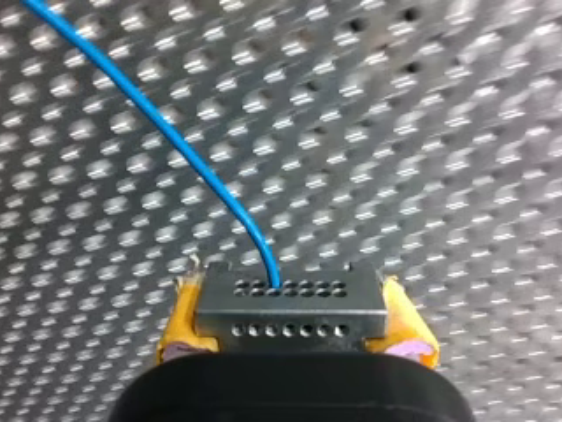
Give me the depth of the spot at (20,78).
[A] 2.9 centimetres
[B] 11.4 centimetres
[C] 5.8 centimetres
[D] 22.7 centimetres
[D]

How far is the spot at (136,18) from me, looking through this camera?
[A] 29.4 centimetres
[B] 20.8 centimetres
[B]

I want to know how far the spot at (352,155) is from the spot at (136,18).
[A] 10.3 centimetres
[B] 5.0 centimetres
[A]

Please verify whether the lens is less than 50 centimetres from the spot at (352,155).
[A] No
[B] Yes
[B]

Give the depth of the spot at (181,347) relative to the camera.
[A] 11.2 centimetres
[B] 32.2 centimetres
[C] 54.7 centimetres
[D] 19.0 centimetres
[A]

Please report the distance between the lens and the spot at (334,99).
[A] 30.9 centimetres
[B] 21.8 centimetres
[B]

